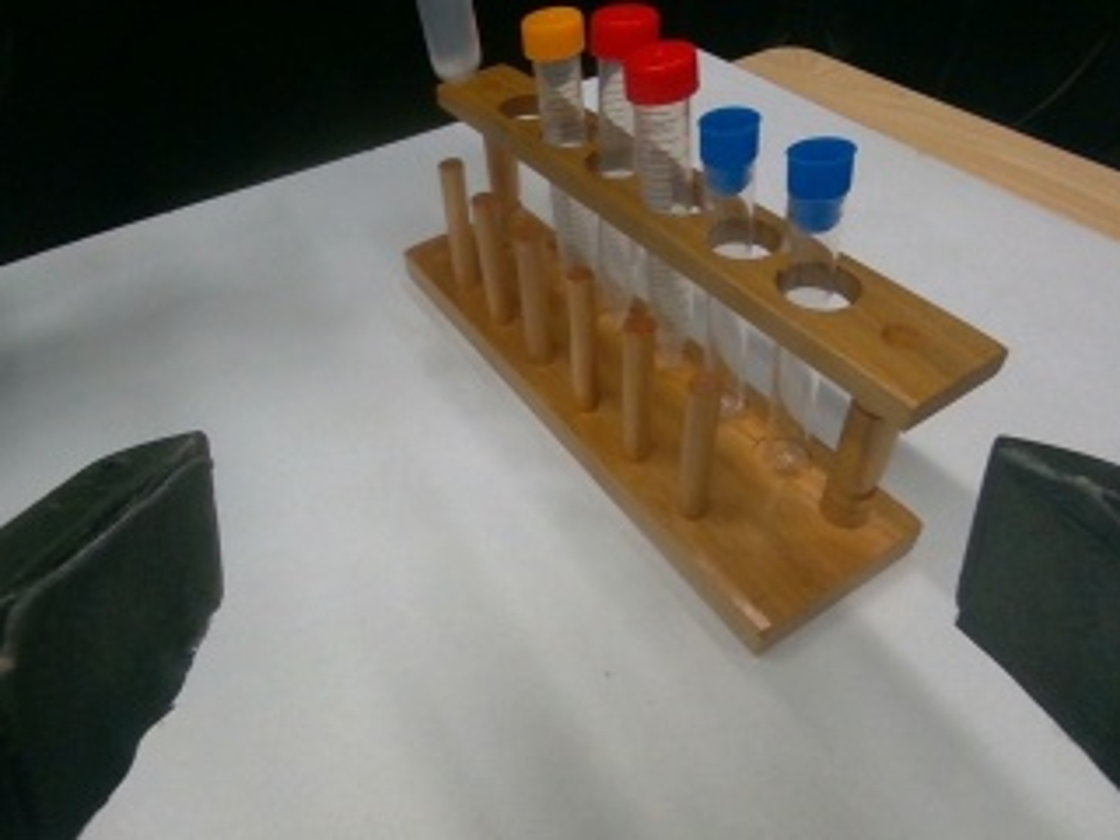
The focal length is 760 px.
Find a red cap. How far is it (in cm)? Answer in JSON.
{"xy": [656, 61], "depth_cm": 20.9}
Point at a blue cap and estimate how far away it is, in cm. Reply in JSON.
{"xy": [729, 124], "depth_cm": 20.2}
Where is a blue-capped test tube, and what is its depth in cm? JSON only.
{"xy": [824, 155], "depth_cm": 18.6}
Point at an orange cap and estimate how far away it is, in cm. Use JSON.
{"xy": [565, 47], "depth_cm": 25.5}
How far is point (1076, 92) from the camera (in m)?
1.24
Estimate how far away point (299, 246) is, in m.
0.41
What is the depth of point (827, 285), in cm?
21.2
